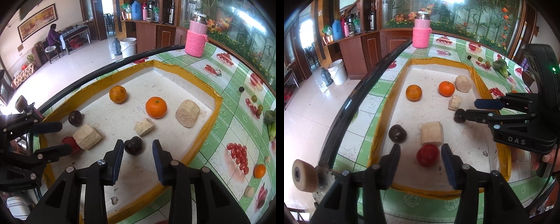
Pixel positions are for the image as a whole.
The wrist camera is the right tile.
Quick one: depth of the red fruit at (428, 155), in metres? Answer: Its depth is about 0.125 metres.
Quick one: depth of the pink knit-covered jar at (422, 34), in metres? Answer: Its depth is about 0.348 metres.
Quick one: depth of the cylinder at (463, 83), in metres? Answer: Its depth is about 0.226 metres.
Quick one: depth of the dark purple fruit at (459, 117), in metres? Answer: Its depth is about 0.178 metres.
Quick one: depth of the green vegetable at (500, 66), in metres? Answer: Its depth is about 0.364 metres.
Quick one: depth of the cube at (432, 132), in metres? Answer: Its depth is about 0.142 metres.
